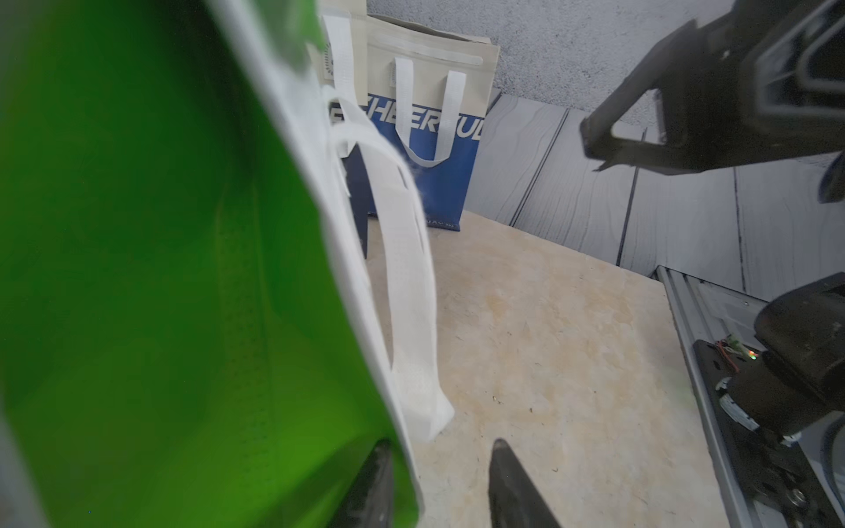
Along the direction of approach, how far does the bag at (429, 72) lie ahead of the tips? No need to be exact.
42 cm
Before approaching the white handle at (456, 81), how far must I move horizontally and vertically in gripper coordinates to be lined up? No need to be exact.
4 cm to the right, 13 cm up
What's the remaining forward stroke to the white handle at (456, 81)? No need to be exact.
42 cm
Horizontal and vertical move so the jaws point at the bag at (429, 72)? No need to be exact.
0 cm to the left, 14 cm up
